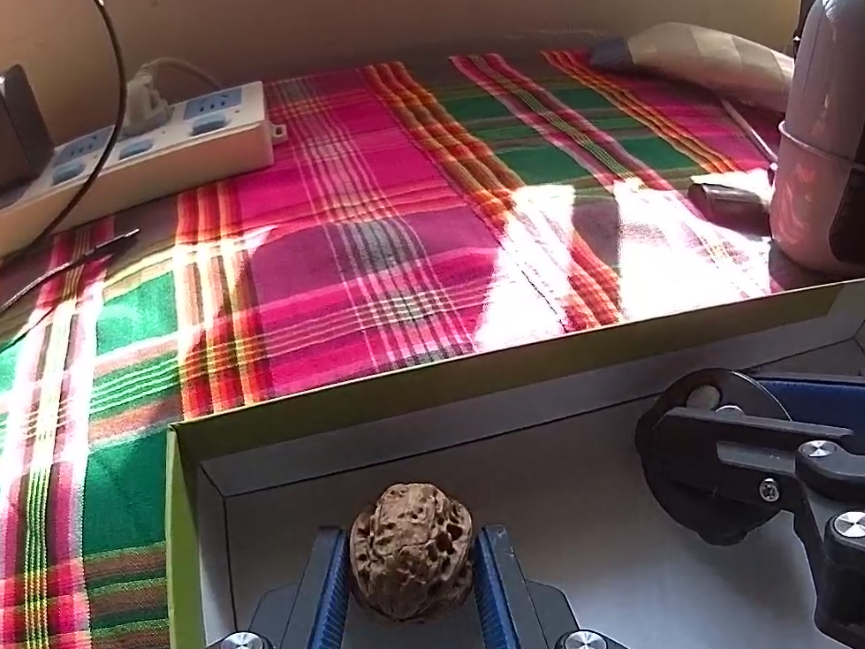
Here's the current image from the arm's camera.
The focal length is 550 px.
### Applying a synthetic depth-of-field filter focused right near the lens, which would lose more detail, the black charger or the brown wrinkled walnut?
the black charger

### To make 'the black charger is ___ the camera than the brown wrinkled walnut' false, which would you put in the blank, closer to or farther from?
closer to

### Would swinging the camera left bring the black charger closer to the middle of the image?
yes

### Reading the scene left to right like a line of text, which comes first, the black charger or the brown wrinkled walnut?
the black charger

